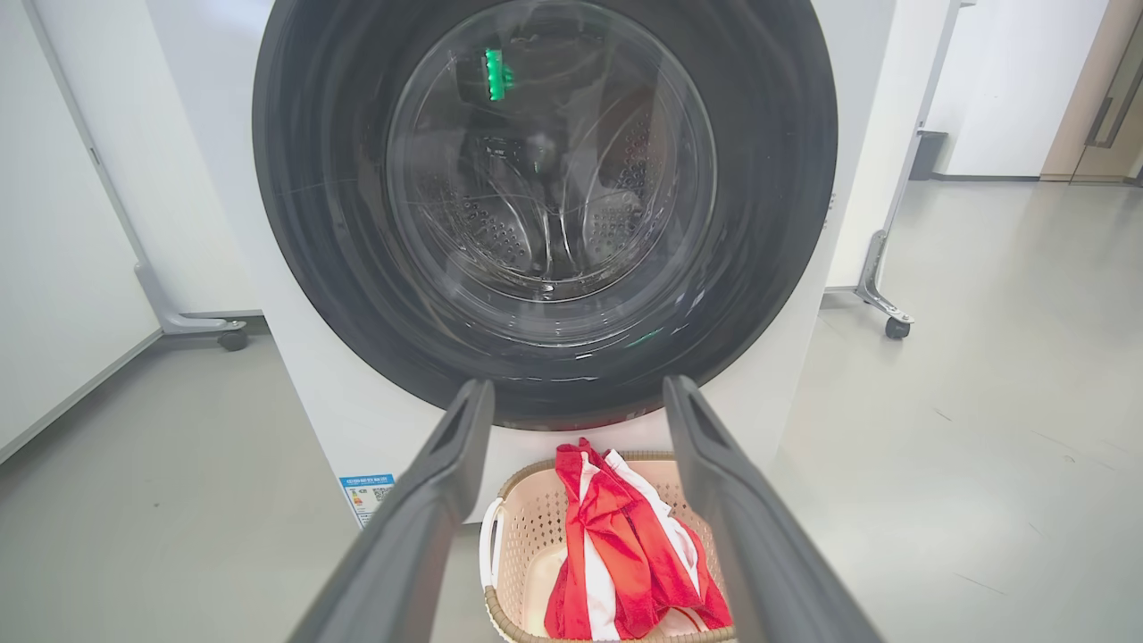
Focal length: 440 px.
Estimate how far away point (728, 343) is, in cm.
43.4
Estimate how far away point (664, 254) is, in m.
0.44
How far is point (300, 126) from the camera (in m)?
0.33
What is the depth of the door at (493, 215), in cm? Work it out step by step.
True size ~ 47.5 cm
Edges: (267, 215), (823, 215)
Apparent size = 823 - 267 = 556 px
Distance = focal length * true size / apparent size = 440 * 47.5 / 556 = 37.6 cm
